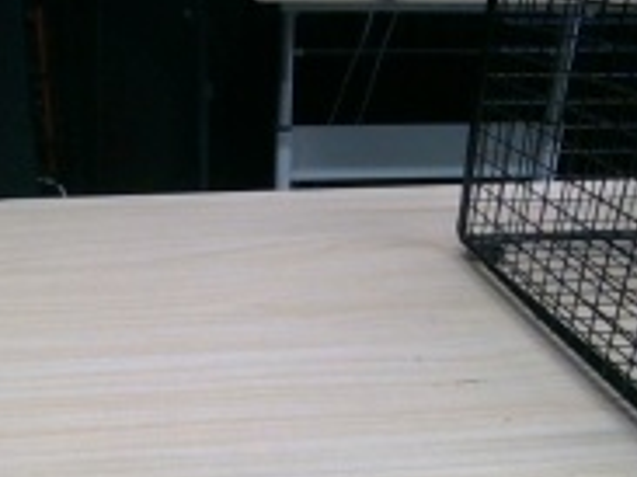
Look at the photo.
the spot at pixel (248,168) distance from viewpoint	84.8 in.
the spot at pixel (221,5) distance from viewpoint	66.0 in.
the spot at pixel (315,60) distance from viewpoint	83.2 in.
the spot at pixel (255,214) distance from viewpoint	19.6 in.
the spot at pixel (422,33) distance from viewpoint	85.5 in.
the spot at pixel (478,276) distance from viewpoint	16.0 in.
